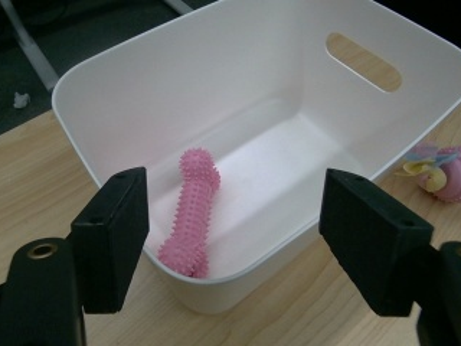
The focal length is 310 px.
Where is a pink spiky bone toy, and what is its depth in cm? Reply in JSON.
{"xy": [460, 172], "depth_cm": 28.4}
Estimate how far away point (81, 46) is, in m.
1.47
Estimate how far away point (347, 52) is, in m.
0.45
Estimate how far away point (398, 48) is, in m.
0.26
